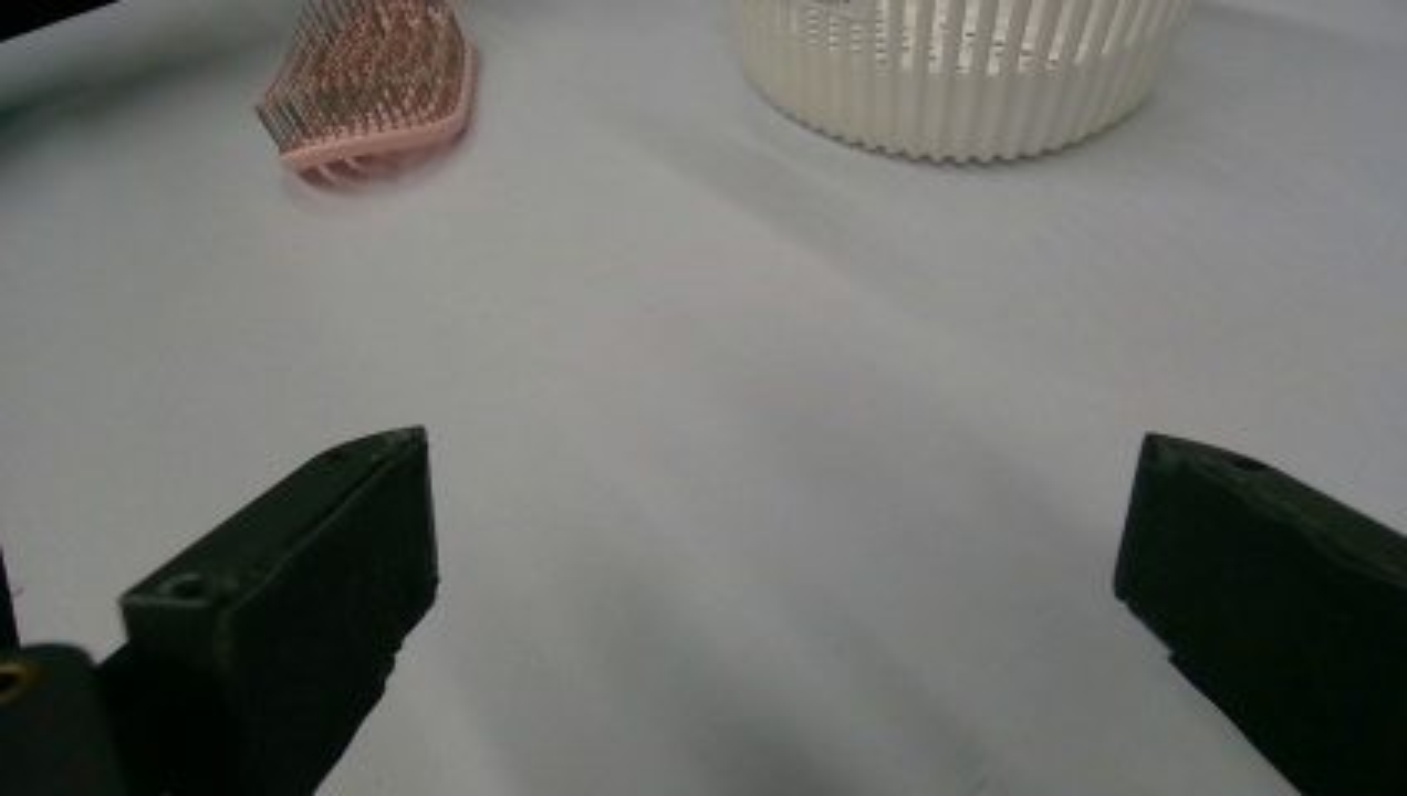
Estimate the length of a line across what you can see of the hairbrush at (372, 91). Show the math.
Physical size ≈ 8.7 cm
Opposite edges: (267, 91), (472, 91)
Size in pixels = 472 − 267 = 205 px
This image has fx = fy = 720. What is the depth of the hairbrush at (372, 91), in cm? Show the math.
Depth = focal length × physical size ÷ size in pixels = 720 × 8.7 ÷ 205 = 30.6 cm
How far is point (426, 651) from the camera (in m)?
0.149
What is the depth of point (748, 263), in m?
0.208
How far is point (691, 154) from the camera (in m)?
0.247
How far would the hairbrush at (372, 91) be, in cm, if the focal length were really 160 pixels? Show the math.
Depth = focal length × physical size ÷ size in pixels = 160 × 8.7 ÷ 205 = 6.8 cm
